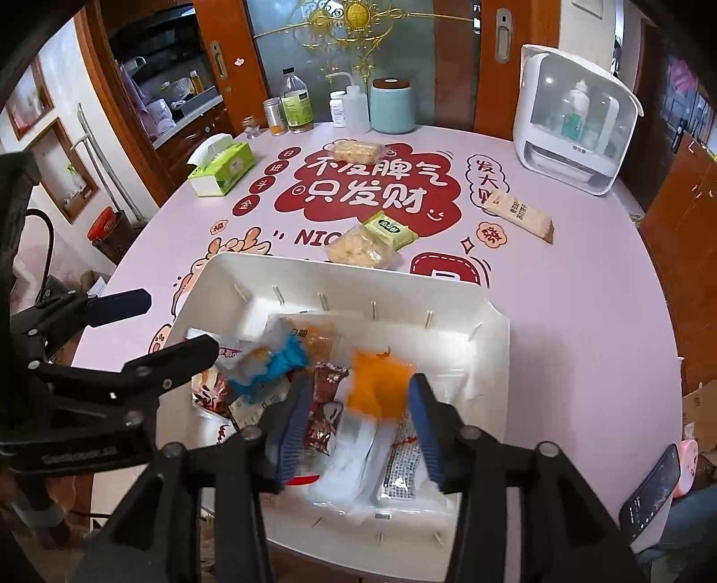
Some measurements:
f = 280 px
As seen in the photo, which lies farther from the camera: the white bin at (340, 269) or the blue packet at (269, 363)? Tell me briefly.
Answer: The white bin, it's more distant.
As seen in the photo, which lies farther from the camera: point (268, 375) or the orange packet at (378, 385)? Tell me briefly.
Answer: Point (268, 375), it's more distant.
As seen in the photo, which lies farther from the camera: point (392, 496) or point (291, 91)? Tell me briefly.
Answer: Point (291, 91), it's more distant.
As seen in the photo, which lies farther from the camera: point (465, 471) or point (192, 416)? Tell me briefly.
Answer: Point (192, 416), it's more distant.
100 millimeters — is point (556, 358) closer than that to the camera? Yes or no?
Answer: No
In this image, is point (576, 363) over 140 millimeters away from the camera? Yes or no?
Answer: Yes
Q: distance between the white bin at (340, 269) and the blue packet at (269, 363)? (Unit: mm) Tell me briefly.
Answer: They're about 110 millimeters apart.
